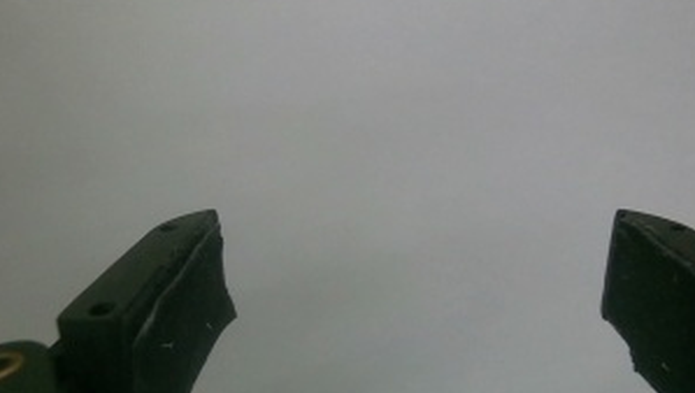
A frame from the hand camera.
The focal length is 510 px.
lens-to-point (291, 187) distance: 19 cm
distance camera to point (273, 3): 25 cm
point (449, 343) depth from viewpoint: 17 cm
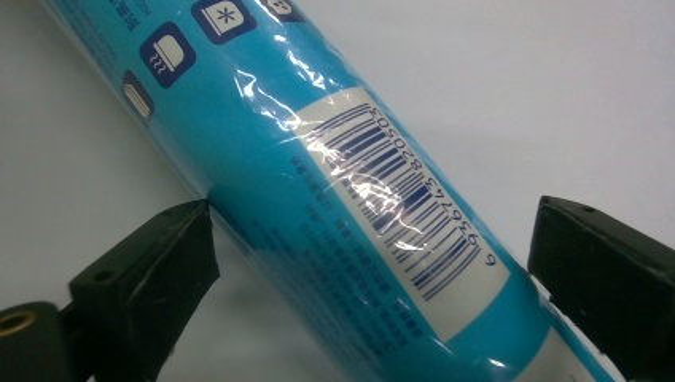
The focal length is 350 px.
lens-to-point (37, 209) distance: 11 cm
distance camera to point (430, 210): 8 cm
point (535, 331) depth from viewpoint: 7 cm
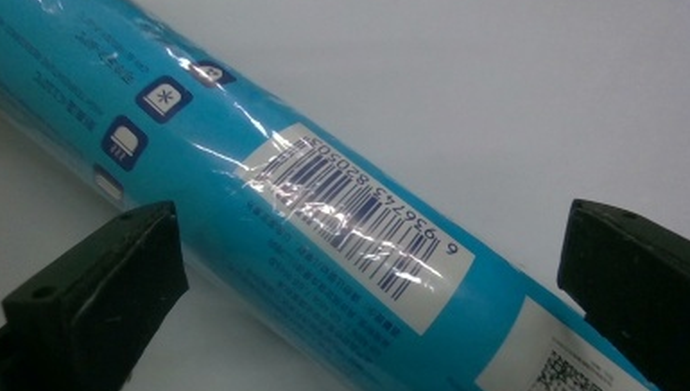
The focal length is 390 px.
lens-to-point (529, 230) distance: 17 cm
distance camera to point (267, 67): 18 cm
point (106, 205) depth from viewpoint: 14 cm
